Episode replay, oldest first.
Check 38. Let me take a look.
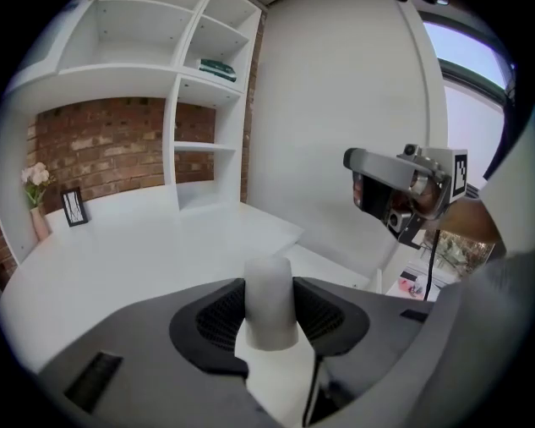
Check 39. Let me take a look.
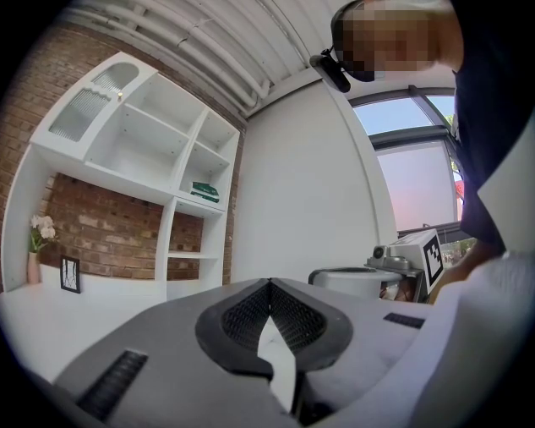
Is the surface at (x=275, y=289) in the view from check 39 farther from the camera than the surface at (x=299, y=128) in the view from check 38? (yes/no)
no
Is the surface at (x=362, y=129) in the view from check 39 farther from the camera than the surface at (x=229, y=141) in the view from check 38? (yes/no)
yes
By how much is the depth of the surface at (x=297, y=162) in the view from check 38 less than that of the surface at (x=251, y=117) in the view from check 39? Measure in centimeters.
84.8
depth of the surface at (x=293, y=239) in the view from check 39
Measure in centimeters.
80.4
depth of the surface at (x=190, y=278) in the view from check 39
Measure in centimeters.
77.4
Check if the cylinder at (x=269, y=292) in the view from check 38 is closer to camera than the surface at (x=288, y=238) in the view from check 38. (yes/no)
yes
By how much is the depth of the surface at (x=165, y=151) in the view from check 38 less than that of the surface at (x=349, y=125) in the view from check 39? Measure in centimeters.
32.3
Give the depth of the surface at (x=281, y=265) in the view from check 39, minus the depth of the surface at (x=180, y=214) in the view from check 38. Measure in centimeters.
37.4
